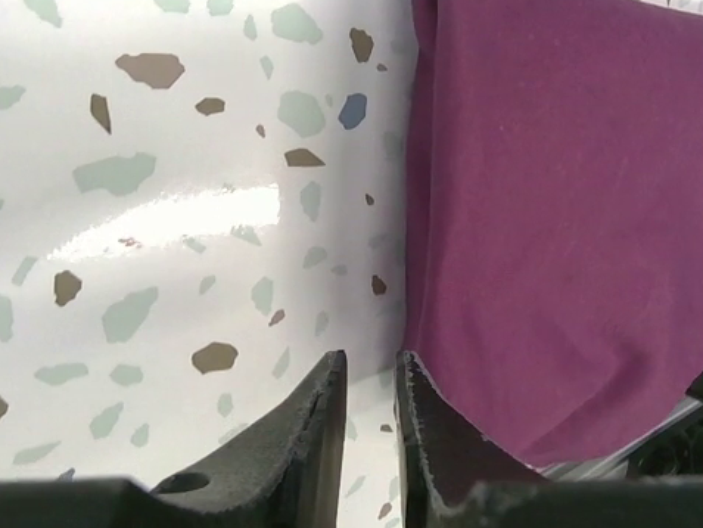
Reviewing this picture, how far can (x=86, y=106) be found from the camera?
19.0cm

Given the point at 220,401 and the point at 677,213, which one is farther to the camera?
the point at 677,213

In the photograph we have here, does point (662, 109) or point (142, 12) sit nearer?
point (142, 12)

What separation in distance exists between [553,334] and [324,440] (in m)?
0.193

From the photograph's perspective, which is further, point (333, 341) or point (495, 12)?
point (333, 341)

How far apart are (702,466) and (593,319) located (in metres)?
0.358

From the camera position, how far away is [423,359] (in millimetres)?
223

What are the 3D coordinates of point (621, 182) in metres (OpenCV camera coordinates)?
(0.120, -0.037, 0.246)

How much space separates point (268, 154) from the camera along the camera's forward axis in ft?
0.745

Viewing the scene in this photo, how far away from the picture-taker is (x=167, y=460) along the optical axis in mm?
248

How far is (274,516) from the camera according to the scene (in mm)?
59

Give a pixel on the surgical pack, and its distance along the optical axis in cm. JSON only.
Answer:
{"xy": [602, 199], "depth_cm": 24.2}

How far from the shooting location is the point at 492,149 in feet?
0.665

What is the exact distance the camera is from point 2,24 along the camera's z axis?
0.173 metres

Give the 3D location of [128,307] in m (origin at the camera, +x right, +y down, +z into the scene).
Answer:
(-0.081, 0.016, 0.218)

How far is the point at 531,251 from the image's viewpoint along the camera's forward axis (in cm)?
23.0

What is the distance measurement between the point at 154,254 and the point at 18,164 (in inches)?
2.02

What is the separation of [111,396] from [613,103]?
0.766ft
